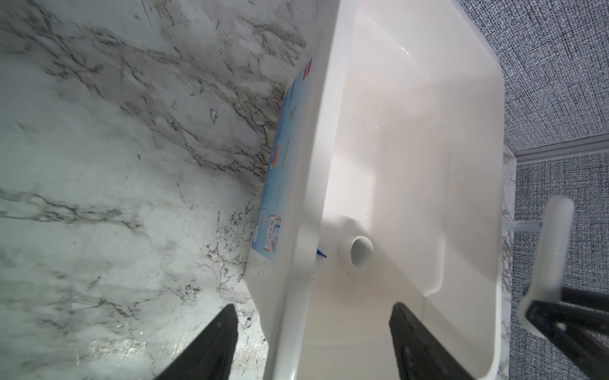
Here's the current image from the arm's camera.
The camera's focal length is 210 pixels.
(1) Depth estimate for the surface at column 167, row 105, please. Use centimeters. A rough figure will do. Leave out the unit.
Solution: 22
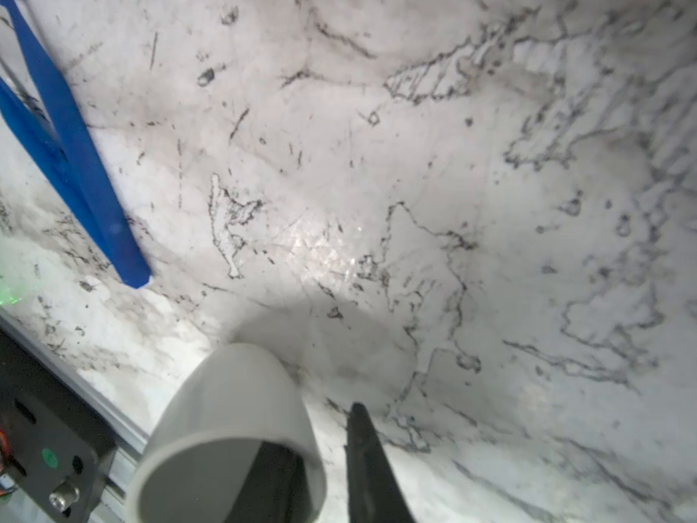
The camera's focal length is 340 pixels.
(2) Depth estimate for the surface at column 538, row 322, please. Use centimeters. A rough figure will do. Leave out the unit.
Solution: 9
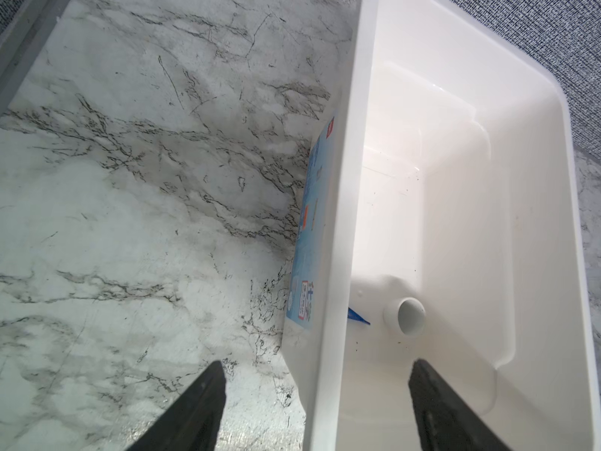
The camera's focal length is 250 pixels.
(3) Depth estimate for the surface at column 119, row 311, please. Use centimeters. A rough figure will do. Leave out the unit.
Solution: 24
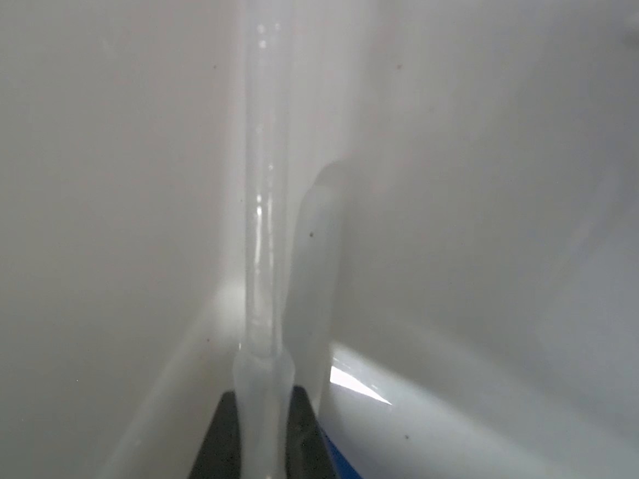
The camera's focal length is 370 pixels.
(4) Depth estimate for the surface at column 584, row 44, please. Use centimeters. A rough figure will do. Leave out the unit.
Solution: 9
